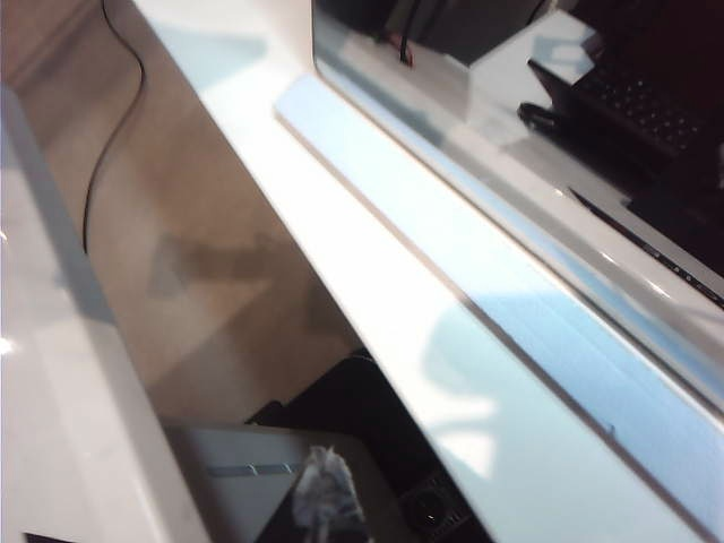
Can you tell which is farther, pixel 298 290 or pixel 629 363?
pixel 298 290

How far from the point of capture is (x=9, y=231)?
243 mm

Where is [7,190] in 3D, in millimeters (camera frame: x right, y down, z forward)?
(-176, -39, 252)

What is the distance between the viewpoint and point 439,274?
0.155 metres

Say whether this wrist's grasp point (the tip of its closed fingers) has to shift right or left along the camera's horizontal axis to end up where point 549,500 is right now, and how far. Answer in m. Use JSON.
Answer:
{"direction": "right", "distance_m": 0.053}

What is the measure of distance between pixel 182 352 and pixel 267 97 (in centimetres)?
114.4

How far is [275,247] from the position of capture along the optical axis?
119.2 cm

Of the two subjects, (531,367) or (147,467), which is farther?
(147,467)

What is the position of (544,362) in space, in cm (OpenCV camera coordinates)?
(4.5, 2.4, 13.3)

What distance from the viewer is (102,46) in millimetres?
1594

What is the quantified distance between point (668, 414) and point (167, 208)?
1.385 m

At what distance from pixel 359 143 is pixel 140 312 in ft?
4.233

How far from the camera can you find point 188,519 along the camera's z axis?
18.6 cm

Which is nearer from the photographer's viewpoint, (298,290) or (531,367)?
(531,367)

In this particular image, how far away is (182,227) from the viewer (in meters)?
1.320

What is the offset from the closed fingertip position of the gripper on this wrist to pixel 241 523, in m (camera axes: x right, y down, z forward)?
(-0.093, 0.166, 0.319)

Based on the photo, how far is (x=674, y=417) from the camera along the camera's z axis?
11.8 cm

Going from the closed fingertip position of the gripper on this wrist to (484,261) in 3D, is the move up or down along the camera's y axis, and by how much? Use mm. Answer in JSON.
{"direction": "up", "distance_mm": 39}

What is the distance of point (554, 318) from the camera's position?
13.5 cm

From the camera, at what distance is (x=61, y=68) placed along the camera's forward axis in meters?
1.653

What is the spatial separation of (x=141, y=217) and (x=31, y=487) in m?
1.294

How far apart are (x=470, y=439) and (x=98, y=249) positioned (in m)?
1.503

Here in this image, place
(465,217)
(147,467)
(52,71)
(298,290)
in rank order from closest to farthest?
(465,217)
(147,467)
(298,290)
(52,71)

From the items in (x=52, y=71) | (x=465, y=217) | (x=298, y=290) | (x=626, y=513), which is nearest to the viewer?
(x=626, y=513)

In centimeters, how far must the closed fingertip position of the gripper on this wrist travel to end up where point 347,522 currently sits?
1.7

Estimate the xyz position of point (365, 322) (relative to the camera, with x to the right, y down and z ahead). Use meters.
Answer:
(-0.001, 0.017, 0.162)
